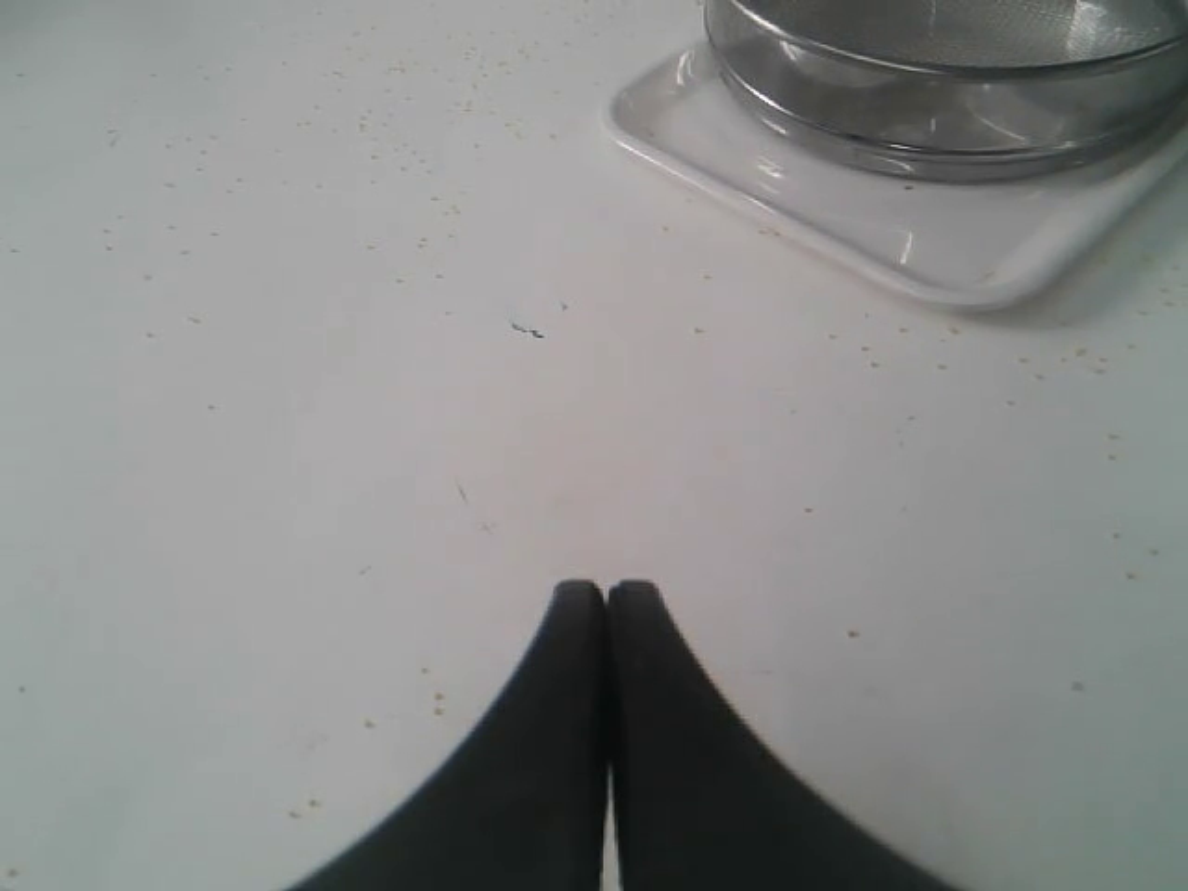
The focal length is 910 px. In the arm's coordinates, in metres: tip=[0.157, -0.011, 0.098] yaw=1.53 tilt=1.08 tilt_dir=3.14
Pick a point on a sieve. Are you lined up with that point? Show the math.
Sieve: pixel (929, 103)
Where the gripper would land, going straight down: (632, 860)
Offset right in the picture ≈ 0.108 m
Offset up in the picture ≈ 0.228 m
Picture right, in the arm's axes = (cos(yaw), sin(yaw)) = (cos(1.53), sin(1.53)) = (0.041, 0.999)
Picture up, in the arm's axes = (-sin(yaw), cos(yaw)) = (-0.999, 0.041)
Move = offset right × picture right + offset up × picture up = 0.108 × (0.041, 0.999) + 0.228 × (-0.999, 0.041) = (-0.223, 0.117) m
Goal = tip + move = (0.157, -0.011) + (-0.223, 0.117) = (-0.066, 0.106) m
Length of the move = √((-0.223)² + 0.117²) = 0.252 m
Lined up (within 0.02 m)? 0.252 ≥ 0.02, so no
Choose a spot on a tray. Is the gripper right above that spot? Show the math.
Tray: pixel (929, 251)
Where the gripper would land, going straight down: (632, 860)
Offset right in the picture ≈ 0.107 m
Offset up in the picture ≈ 0.193 m
Picture right, in the arm's axes = (cos(yaw), sin(yaw)) = (cos(1.53), sin(1.53)) = (0.041, 0.999)
Picture up, in the arm's axes = (-sin(yaw), cos(yaw)) = (-0.999, 0.041)
Move = offset right × picture right + offset up × picture up = 0.107 × (0.041, 0.999) + 0.193 × (-0.999, 0.041) = (-0.188, 0.115) m
Goal = tip + move = (0.157, -0.011) + (-0.188, 0.115) = (-0.031, 0.104) m
Length of the move = √((-0.188)² + 0.115²) = 0.220 m
Lined up (within 0.02 m)? 0.220 ≥ 0.02, so no
